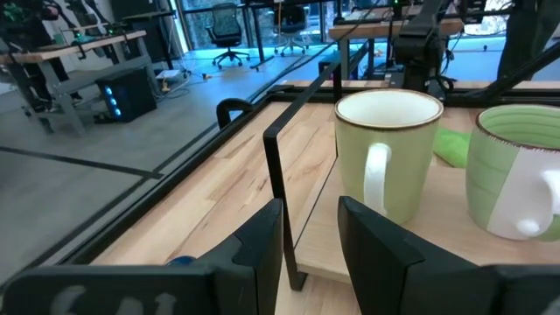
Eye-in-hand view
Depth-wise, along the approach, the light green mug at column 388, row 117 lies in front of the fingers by 181 millimeters.
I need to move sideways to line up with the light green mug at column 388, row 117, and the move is 93 millimeters to the right.
